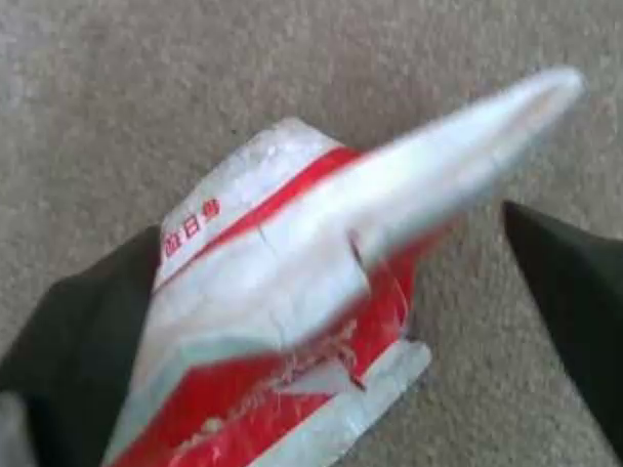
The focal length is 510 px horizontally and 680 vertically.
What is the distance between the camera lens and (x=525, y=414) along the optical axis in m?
0.186

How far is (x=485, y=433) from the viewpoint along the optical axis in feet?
0.606

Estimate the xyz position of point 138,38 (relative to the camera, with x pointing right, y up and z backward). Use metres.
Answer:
(-0.068, 0.058, -0.192)

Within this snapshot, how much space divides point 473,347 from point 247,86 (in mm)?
112

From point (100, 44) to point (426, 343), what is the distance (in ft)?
0.494

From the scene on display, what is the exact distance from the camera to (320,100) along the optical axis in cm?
19.4

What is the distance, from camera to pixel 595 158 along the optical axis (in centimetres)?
19.8

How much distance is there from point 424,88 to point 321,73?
4.1cm

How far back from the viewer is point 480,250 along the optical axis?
192mm

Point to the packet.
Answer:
(264, 299)

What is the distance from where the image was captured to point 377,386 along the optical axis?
0.176m

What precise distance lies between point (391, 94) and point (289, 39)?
0.044 metres

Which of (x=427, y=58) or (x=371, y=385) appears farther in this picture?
(x=427, y=58)

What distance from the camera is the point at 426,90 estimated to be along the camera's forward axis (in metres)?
0.197

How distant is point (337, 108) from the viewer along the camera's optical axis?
194 millimetres

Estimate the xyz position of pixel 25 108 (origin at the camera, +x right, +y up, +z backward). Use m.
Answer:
(-0.110, 0.036, -0.187)
